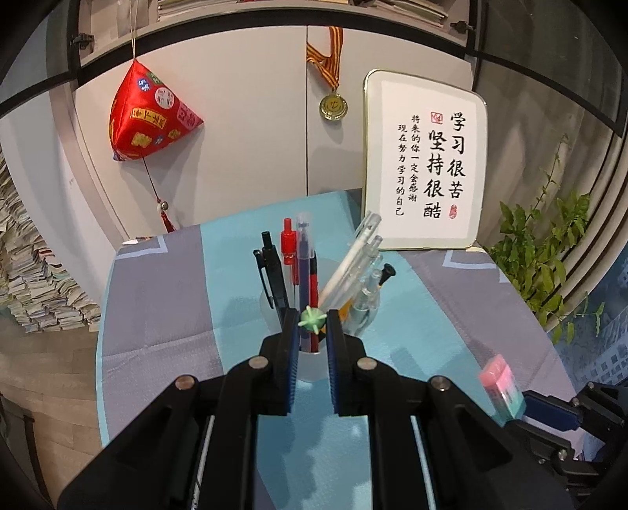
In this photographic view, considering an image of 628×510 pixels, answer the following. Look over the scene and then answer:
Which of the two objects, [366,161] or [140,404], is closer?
[140,404]

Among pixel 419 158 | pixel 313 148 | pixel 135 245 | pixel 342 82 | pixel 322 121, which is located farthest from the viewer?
pixel 313 148

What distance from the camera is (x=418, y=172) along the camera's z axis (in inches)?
10.92

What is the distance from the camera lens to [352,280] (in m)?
0.16

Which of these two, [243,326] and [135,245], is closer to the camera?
[243,326]

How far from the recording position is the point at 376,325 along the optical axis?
0.810ft

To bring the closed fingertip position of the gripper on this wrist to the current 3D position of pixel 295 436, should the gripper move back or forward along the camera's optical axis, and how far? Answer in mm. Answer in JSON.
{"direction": "forward", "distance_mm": 38}

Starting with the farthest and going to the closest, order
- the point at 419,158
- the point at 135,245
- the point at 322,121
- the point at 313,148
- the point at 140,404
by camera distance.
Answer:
the point at 313,148 → the point at 322,121 → the point at 135,245 → the point at 419,158 → the point at 140,404

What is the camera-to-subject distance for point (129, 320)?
0.757ft

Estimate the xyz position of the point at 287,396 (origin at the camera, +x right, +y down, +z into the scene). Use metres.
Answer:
(-0.009, 0.046, 0.069)

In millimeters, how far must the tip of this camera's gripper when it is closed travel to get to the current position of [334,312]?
16

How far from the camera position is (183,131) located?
0.37m

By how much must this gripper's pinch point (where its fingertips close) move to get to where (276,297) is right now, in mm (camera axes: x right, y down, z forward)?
(-27, -6, 32)

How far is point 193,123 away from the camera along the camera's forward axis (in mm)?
377

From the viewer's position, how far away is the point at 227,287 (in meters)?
0.28

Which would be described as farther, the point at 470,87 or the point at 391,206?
the point at 470,87

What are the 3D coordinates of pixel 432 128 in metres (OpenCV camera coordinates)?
(0.151, -0.166, 0.254)

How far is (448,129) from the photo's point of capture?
25.3 cm

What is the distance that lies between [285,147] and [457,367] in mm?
535

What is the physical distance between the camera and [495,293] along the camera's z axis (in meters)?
0.27

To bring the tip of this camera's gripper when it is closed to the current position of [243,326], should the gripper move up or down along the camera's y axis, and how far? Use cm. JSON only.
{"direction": "down", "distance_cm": 4.1}

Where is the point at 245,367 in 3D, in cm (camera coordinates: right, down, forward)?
(-2.4, 3.9, 7.5)

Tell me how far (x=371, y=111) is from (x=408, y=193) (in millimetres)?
114

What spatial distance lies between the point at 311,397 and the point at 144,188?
0.56 meters

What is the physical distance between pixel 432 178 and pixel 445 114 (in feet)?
0.31

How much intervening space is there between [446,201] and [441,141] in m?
0.09

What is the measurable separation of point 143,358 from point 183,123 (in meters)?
0.39
